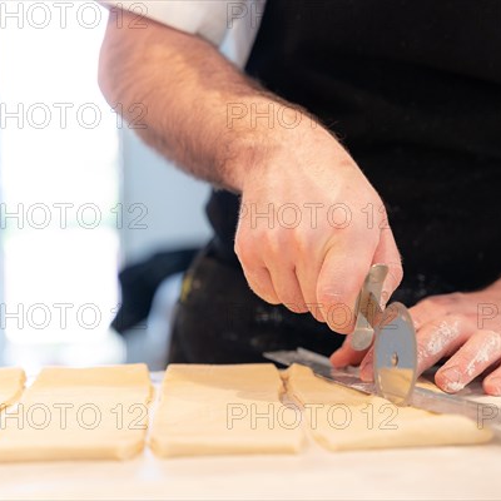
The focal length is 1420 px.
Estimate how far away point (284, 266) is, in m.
0.73
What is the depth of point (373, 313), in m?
0.74
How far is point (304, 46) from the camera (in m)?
0.92
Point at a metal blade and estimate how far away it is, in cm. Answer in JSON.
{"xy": [416, 393], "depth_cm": 76.0}
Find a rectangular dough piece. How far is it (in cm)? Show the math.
Position in the image: (373, 417)
Opposite edges: (288, 392), (486, 440)
Apparent size = sqrt((486 - 288)^2 + (440 - 392)^2) = 204 px
Actual size ≈ 10.4 cm
Distance = focal length * actual size / apparent size = 1420 * 10.4 / 204 = 72.4 cm
